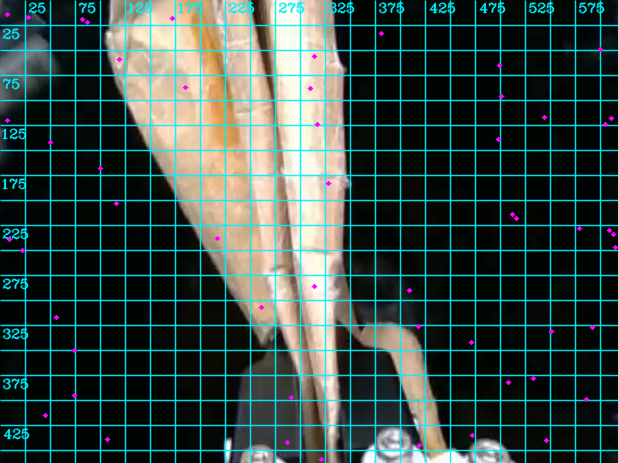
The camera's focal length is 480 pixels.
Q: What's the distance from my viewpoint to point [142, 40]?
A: 11.9 centimetres.
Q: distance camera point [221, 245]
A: 11.8 centimetres.
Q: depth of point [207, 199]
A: 11.7 centimetres.
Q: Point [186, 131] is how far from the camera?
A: 11.7 centimetres.
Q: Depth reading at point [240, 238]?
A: 11.5 centimetres.
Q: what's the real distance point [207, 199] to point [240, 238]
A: 1.1 centimetres.
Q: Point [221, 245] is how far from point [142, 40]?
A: 4.4 centimetres.
